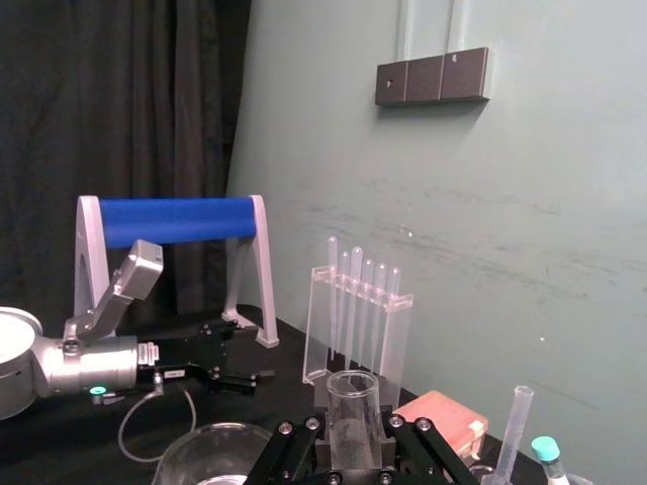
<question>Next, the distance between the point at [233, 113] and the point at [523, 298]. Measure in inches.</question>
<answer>Straight line: 38.5 in.</answer>
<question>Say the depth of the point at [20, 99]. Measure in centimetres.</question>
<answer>98.8 cm.</answer>
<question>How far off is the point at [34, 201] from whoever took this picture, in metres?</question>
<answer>Around 1.040 m.</answer>
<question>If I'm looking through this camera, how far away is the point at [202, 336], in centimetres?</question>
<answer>That's 48.4 cm.</answer>
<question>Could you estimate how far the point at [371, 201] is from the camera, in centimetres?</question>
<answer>101.0 cm or so.</answer>
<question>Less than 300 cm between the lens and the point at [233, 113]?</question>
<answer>yes</answer>
